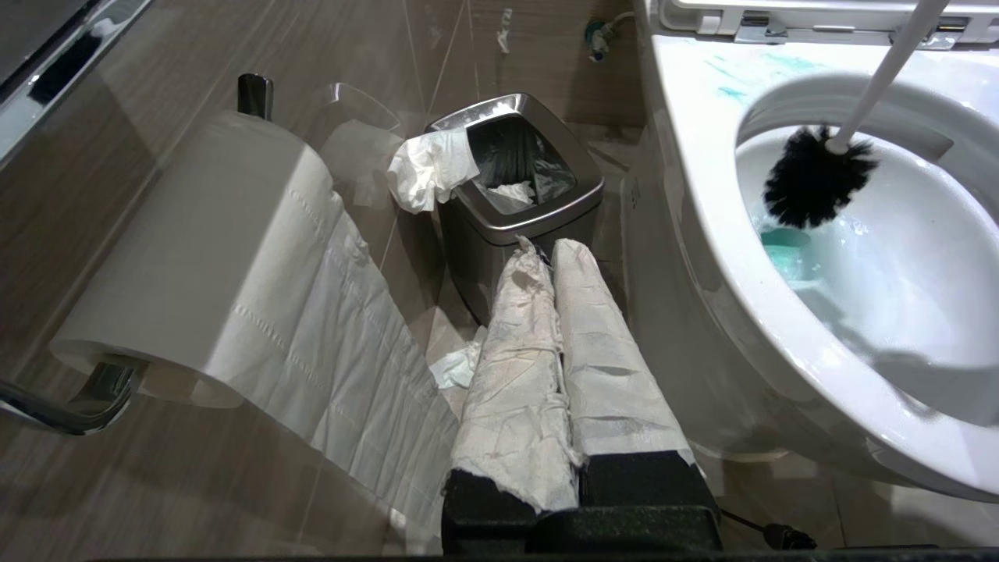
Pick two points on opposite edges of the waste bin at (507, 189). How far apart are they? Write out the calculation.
True span ≈ 22.1 cm
Endpoints: (442, 235), (578, 140)
Apparent span = √((578 - 442)² + (235 - 140)²) = 166 px
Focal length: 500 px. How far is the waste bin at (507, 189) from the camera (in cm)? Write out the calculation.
Depth = focal length × true span / apparent span = 500 × 22.1 / 166 = 66.6 cm
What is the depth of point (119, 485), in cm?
24.6
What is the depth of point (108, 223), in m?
0.222
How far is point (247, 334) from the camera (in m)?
0.180
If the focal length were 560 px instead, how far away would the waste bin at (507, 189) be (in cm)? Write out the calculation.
Depth = focal length × true span / apparent span = 560 × 22.1 / 166 = 74.6 cm
